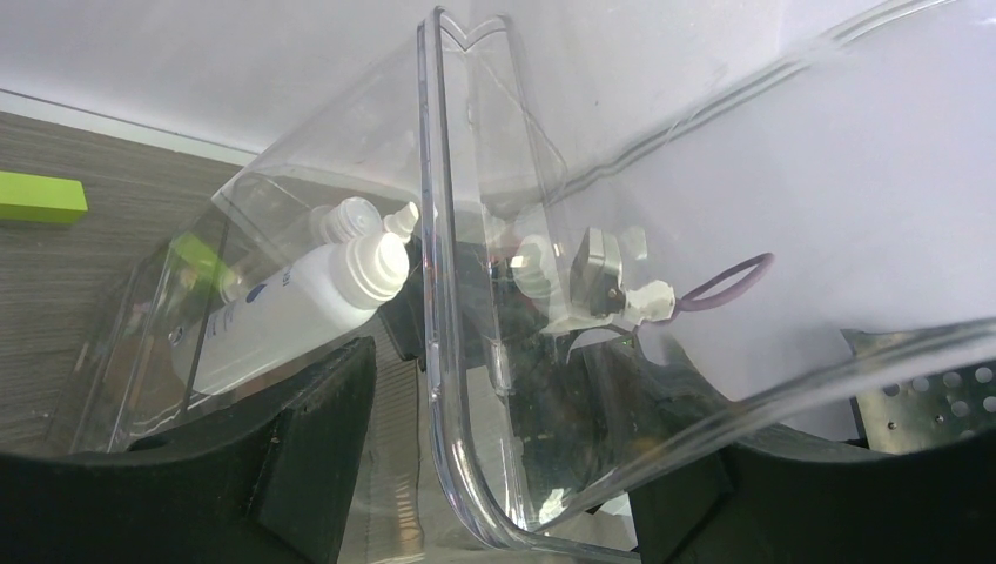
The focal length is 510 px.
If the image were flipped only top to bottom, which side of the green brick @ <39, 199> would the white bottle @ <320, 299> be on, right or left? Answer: right
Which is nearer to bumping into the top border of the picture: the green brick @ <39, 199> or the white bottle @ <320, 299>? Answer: the green brick
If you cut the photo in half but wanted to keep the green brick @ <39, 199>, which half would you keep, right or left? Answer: left
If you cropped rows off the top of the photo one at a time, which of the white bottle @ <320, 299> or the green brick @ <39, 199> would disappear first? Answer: the green brick
